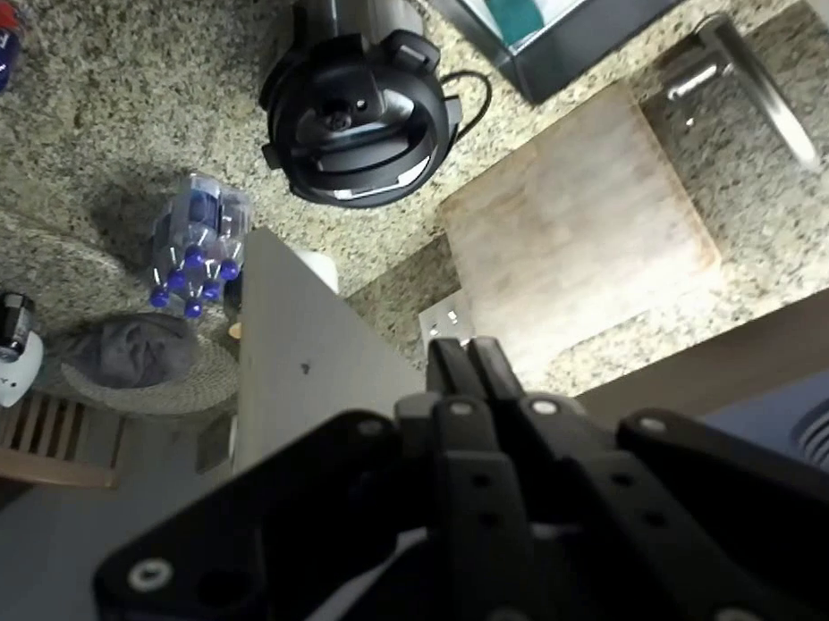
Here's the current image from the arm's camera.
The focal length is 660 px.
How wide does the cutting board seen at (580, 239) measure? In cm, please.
Close to 36.2 centimeters.

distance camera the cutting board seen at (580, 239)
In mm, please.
It's about 1005 millimeters away.

